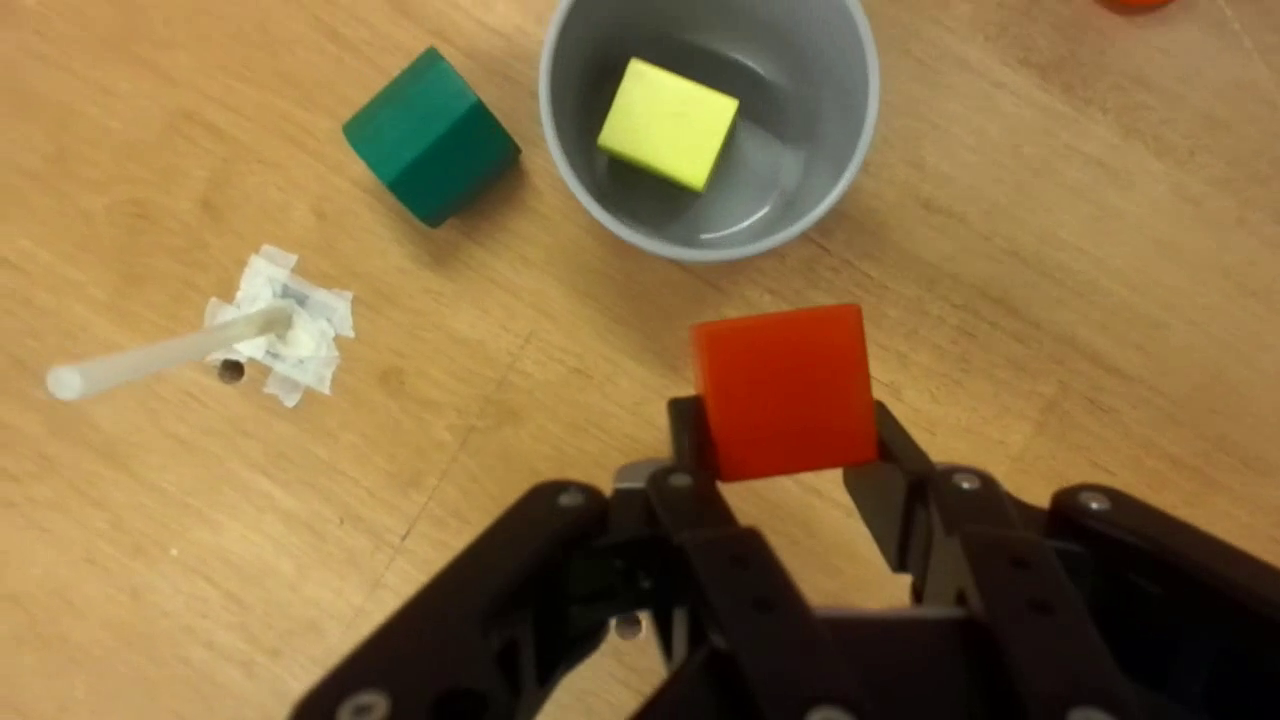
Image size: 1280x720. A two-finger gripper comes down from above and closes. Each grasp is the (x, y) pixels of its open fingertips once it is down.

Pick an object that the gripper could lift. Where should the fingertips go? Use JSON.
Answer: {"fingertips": [[148, 452], [163, 279]]}

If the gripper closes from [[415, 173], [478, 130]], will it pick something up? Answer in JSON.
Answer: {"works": false, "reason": "too_narrow"}

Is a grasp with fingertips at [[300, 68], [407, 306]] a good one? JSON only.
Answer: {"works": false, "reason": "slips"}

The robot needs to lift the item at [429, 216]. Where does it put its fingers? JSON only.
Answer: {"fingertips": [[377, 212], [517, 90]]}

